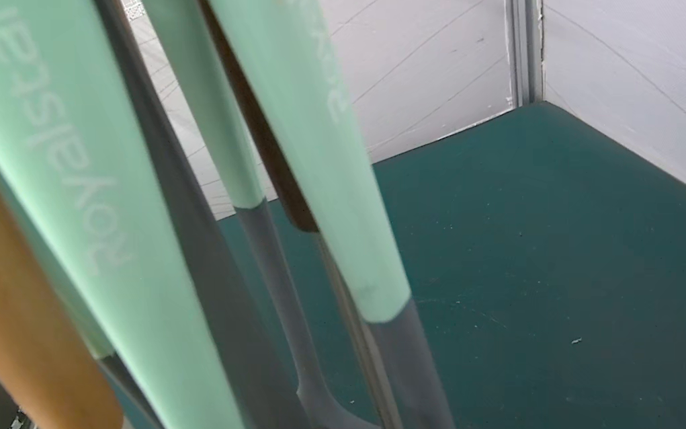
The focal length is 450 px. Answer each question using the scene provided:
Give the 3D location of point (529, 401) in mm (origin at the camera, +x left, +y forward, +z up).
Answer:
(-141, 408, -137)

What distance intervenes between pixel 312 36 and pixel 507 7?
701 mm

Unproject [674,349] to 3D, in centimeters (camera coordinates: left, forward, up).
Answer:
(-25.1, 42.7, -9.8)

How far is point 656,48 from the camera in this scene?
0.54m

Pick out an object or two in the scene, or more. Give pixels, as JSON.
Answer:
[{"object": "mint-handled spatula", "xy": [33, 153]}]

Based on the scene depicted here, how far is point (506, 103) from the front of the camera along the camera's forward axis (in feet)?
2.50

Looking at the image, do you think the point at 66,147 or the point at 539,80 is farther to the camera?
the point at 539,80

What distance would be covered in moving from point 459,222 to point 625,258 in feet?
0.52

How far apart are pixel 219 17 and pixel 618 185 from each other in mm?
613

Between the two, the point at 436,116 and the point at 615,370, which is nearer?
the point at 615,370

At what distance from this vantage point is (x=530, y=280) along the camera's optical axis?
1.654 feet

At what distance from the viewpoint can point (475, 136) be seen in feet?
2.41

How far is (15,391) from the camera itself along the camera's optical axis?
0.07m

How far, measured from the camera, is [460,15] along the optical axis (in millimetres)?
670

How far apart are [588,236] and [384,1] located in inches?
14.10

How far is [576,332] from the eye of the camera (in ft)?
1.48

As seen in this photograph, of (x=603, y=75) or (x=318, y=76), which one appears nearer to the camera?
(x=318, y=76)

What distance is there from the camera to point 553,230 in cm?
55.3
